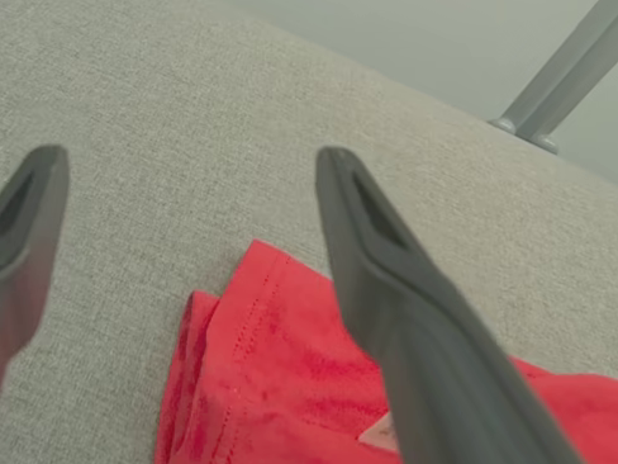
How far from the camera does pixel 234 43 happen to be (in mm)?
399

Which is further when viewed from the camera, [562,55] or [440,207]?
[562,55]

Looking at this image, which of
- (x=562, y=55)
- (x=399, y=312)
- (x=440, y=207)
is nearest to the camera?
(x=399, y=312)

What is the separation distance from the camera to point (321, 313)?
258mm

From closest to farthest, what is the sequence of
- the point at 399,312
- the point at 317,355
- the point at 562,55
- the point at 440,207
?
the point at 399,312 → the point at 317,355 → the point at 440,207 → the point at 562,55

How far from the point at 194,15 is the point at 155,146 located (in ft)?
0.51

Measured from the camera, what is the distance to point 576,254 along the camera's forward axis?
1.312 ft

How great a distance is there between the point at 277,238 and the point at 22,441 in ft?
0.46

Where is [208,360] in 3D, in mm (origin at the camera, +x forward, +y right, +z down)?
(223, -35, 45)

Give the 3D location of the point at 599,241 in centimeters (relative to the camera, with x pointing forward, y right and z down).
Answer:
(42.6, 17.4, 0.3)

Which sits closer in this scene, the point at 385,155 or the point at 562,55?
the point at 385,155

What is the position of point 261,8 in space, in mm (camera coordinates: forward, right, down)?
(737, -53, -274)

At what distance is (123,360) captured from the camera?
22.0 centimetres

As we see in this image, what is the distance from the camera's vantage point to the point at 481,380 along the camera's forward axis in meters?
0.08

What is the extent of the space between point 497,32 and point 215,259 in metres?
0.61

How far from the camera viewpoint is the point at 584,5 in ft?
2.40

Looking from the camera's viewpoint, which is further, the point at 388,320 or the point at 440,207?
the point at 440,207

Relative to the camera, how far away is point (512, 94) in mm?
815

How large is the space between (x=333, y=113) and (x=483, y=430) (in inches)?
12.99

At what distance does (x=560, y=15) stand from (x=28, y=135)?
0.67 meters

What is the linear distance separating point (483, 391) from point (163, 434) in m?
0.16

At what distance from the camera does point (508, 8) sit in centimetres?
73.6

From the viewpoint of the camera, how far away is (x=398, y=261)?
9.0 centimetres
